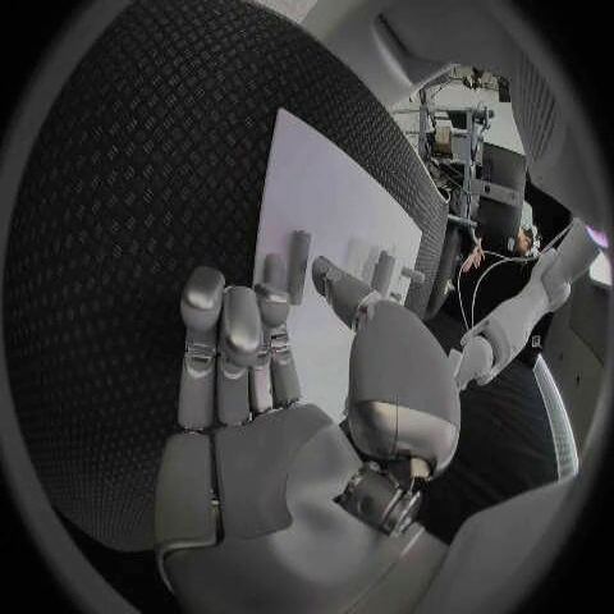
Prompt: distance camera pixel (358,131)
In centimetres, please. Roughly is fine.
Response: 15

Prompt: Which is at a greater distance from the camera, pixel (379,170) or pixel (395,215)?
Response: pixel (395,215)

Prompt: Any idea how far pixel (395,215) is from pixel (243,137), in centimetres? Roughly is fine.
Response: 24

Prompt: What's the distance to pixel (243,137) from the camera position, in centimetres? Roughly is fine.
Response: 10

